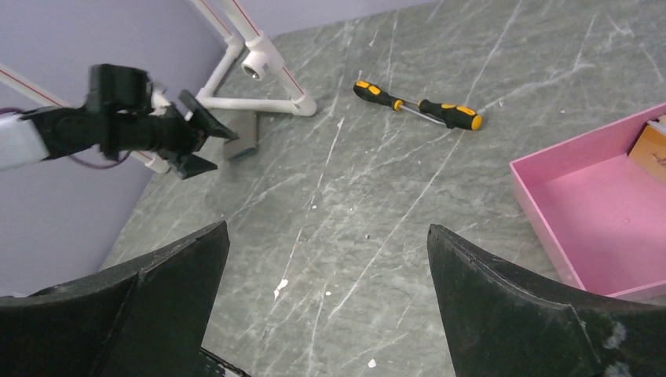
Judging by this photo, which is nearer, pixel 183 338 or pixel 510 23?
pixel 183 338

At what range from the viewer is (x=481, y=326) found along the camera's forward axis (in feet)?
0.300

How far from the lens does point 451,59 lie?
561 mm

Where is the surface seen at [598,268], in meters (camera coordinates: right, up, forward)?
(0.260, -0.082, 0.339)

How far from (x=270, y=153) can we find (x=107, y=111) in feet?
0.908

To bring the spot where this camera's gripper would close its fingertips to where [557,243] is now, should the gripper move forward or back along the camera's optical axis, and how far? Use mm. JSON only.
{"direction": "forward", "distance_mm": 155}

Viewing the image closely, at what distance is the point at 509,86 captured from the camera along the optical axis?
1.600ft

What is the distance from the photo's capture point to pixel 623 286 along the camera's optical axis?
323 mm

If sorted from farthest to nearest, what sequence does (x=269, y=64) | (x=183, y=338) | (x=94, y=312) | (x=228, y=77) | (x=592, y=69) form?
(x=228, y=77) > (x=269, y=64) > (x=592, y=69) > (x=183, y=338) > (x=94, y=312)

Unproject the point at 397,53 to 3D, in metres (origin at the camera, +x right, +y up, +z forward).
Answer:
(0.107, 0.248, 0.630)

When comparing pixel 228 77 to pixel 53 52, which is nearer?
pixel 53 52

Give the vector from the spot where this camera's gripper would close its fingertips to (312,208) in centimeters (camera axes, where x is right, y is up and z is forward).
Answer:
(-3.7, -1.6, 40.1)

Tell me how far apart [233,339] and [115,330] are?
1.585 feet

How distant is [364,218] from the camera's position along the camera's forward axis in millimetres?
497

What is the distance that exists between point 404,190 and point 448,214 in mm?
74

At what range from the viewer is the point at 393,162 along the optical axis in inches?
20.43

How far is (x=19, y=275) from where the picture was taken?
26.01 inches

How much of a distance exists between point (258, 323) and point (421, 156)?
341 mm

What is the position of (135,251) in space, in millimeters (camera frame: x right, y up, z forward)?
(-439, -139, 729)

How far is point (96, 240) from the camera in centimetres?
76.5

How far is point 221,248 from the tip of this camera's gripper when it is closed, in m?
0.044

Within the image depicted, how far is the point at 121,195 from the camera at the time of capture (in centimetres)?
80.1

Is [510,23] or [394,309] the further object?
[510,23]

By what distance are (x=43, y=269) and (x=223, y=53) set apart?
2.297 ft

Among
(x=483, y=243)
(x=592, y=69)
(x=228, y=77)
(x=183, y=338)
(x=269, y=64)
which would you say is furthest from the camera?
(x=228, y=77)

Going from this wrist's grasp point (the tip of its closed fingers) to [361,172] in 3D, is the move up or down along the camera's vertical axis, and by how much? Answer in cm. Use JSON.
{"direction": "up", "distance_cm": 4.2}

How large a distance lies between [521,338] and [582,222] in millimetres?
367
